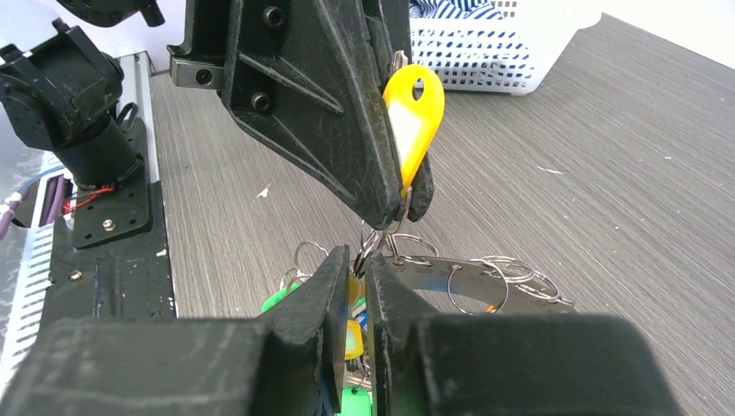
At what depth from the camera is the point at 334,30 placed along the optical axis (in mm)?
104

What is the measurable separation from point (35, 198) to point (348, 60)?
0.46 meters

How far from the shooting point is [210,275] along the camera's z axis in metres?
0.32

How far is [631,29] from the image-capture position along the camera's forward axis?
0.56m

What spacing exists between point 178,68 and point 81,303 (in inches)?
10.77

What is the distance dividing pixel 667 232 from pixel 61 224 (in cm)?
56.2

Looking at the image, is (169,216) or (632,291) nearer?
(632,291)

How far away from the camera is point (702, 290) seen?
11.26 inches

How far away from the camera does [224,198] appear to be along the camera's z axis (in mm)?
383

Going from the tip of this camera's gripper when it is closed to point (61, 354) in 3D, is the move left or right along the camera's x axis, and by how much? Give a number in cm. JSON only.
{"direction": "left", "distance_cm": 2.3}

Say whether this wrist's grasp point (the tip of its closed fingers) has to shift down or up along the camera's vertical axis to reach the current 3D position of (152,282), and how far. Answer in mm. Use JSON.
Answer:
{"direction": "down", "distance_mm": 42}

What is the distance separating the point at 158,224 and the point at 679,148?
539 millimetres

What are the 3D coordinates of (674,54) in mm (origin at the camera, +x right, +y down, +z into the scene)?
(426, -217, 507)

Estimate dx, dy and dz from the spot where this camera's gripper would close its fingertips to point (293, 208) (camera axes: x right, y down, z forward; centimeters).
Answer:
(-6.5, -2.2, 21.9)

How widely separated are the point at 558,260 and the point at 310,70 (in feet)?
0.90

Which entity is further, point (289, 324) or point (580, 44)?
point (580, 44)

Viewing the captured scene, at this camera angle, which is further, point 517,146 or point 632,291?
point 517,146

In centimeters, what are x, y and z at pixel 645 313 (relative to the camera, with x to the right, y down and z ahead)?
(21.1, 7.5, 27.7)

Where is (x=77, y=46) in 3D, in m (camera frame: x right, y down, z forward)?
(-0.238, -0.139, 0.309)

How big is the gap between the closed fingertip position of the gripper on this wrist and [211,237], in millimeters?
244

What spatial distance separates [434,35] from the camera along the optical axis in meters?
0.40

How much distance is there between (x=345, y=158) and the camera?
0.381ft

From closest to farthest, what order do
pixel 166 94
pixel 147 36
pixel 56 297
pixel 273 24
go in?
pixel 273 24 < pixel 56 297 < pixel 166 94 < pixel 147 36

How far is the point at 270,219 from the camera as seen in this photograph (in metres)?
0.36

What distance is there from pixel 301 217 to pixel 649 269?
0.983 feet

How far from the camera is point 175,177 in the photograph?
41.0 centimetres

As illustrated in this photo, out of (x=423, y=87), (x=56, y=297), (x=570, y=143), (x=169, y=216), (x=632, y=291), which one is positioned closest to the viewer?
(x=423, y=87)
